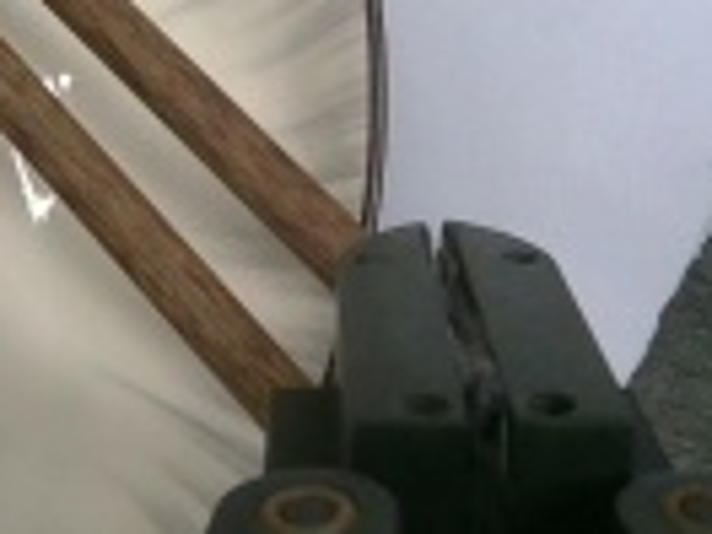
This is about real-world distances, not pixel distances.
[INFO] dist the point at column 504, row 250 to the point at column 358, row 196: 1.5 cm
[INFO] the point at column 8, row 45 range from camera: 13.9 cm
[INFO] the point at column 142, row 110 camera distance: 14.1 cm
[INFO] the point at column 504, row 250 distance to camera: 11.0 cm
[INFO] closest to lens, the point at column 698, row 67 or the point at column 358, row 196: the point at column 358, row 196
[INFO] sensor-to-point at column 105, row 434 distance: 13.8 cm
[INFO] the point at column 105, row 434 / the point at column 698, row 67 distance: 9.1 cm
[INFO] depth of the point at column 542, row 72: 15.6 cm
